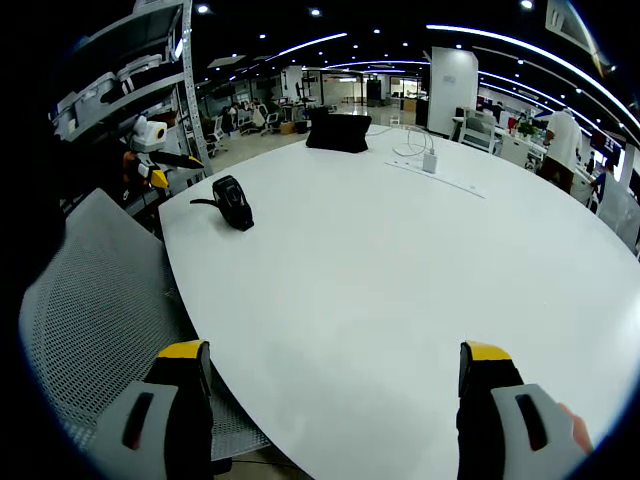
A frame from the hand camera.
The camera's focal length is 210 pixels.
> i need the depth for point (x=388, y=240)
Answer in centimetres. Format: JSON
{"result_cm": 31.1}
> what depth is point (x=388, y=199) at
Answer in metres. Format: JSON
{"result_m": 0.402}
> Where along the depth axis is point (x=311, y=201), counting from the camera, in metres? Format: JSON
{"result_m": 0.414}
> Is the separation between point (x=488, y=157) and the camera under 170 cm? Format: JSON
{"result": true}
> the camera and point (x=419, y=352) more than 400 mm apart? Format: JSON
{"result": false}
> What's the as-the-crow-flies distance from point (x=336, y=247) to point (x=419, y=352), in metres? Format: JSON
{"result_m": 0.183}
